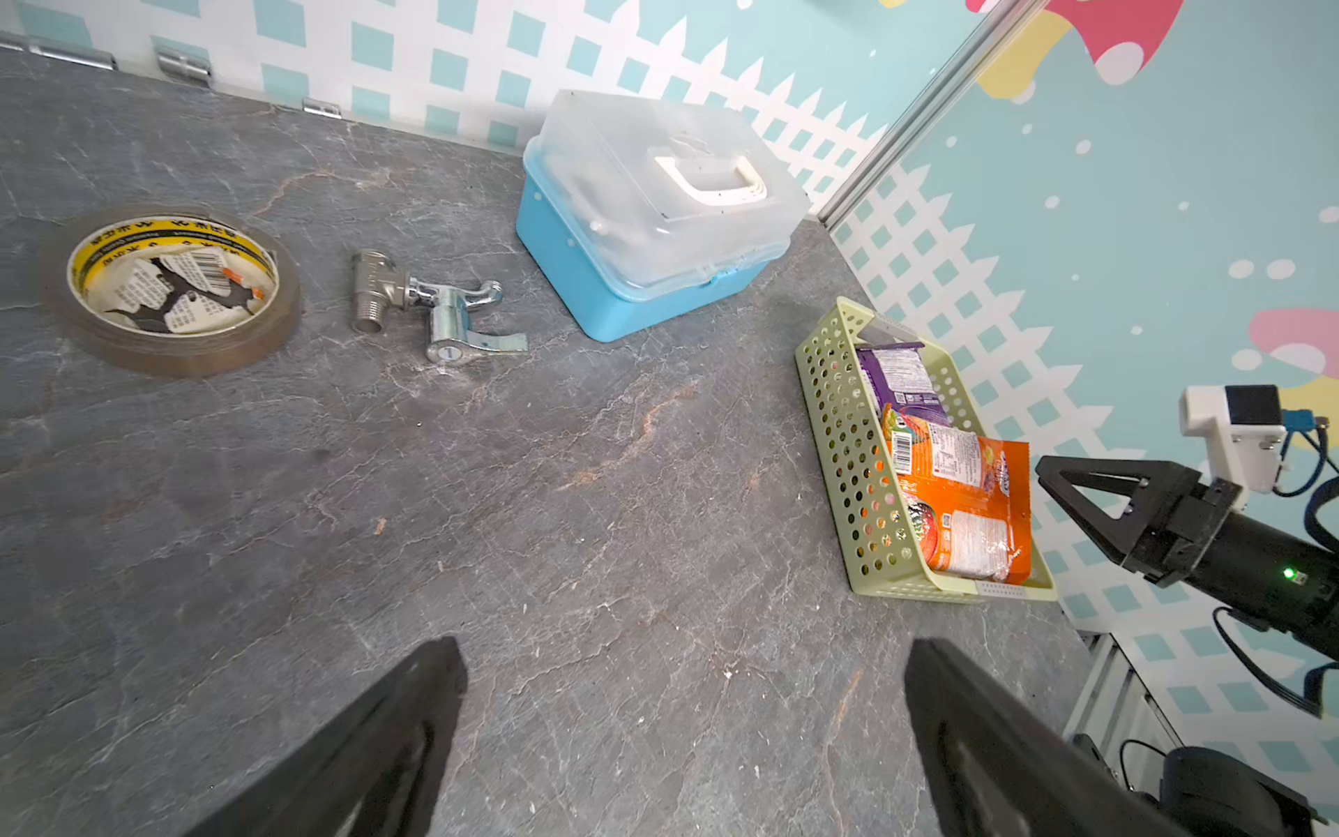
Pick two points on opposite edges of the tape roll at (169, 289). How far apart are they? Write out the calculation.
True span ≈ 9.9 cm
Edges: (170, 206), (170, 376)
Span in the image = 376 − 206 = 170 px
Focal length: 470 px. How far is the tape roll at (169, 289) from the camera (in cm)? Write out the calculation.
Distance from the camera = focal length × true span ÷ span in the image = 470 × 9.9 ÷ 170 = 27.4 cm
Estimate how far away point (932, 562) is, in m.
0.411
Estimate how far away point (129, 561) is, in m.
0.211
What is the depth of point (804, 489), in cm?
46.2
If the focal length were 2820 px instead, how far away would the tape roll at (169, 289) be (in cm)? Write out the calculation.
Distance from the camera = focal length × true span ÷ span in the image = 2820 × 9.9 ÷ 170 = 164.2 cm
